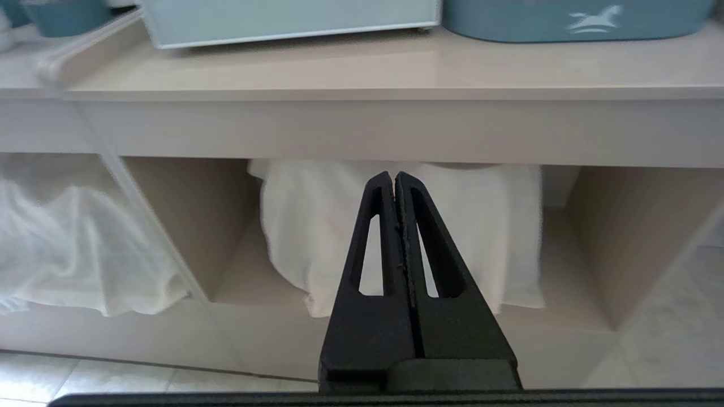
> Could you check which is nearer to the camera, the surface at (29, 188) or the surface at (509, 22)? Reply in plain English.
I'd say the surface at (509, 22).
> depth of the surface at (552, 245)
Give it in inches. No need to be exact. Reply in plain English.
Its depth is about 33 inches.
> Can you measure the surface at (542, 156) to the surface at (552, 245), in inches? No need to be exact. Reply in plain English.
They're about 19 inches apart.
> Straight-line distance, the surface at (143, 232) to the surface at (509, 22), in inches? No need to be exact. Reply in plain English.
That's roughly 30 inches.
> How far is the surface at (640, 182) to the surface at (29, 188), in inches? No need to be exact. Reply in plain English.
~47 inches
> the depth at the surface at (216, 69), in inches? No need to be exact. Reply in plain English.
It's roughly 18 inches from the lens.
